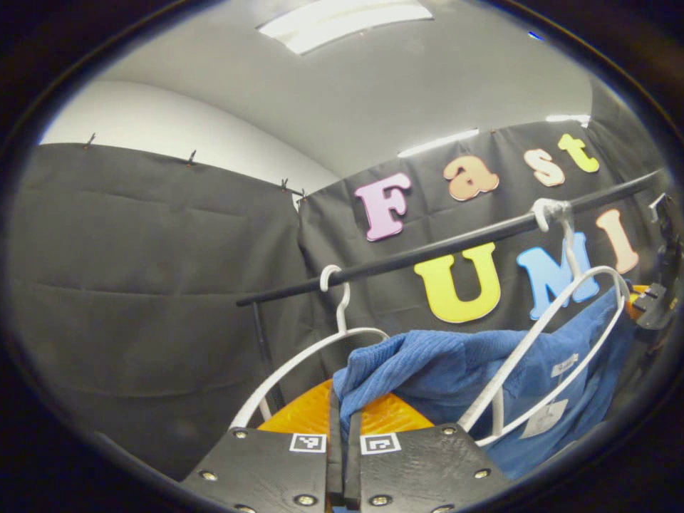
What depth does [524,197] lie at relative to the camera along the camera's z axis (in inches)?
25.16

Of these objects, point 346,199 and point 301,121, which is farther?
point 301,121

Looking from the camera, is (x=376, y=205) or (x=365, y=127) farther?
(x=365, y=127)

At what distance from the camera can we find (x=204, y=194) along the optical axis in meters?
0.900

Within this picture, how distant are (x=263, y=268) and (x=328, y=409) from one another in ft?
3.114

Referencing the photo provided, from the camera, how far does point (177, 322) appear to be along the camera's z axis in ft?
1.909

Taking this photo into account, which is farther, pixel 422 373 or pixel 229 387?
pixel 229 387

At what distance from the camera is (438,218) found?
0.870m

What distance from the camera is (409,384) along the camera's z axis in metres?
0.117

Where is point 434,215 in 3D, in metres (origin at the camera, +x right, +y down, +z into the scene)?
(0.388, -0.195, 0.883)

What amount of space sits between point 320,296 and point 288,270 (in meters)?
0.216

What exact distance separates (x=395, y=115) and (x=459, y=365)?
252.9 cm

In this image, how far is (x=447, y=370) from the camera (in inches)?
4.40

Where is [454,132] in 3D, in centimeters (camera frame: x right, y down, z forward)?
(128.5, -162.3, 200.9)

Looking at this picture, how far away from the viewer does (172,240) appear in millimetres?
687

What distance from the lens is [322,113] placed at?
1.859 m

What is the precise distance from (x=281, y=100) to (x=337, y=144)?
91.0cm
